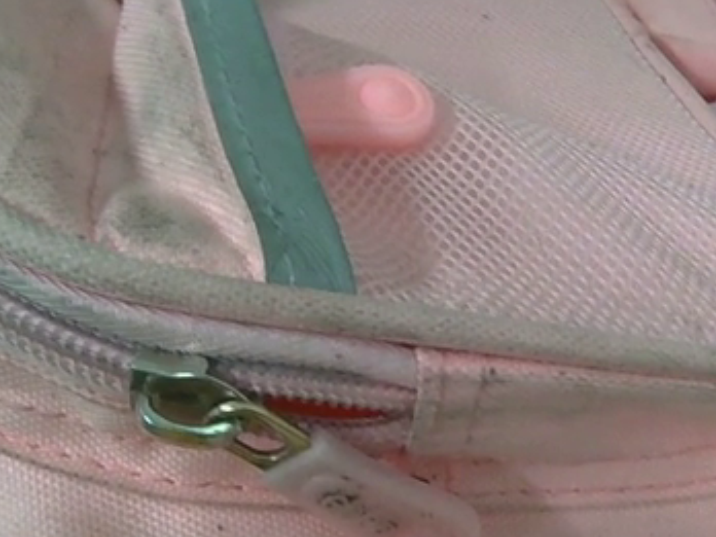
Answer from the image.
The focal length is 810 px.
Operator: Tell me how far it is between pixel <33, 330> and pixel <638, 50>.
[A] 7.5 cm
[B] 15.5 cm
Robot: B
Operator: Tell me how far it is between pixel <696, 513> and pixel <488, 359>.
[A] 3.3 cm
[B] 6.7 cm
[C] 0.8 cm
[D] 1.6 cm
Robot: B
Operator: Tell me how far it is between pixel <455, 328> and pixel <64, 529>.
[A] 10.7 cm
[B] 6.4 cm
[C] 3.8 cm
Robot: B
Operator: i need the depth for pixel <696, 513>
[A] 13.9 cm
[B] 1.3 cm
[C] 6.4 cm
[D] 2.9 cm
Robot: A
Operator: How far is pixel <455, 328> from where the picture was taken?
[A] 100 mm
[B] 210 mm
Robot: A
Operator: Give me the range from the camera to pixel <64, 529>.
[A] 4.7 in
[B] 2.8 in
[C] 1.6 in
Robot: A
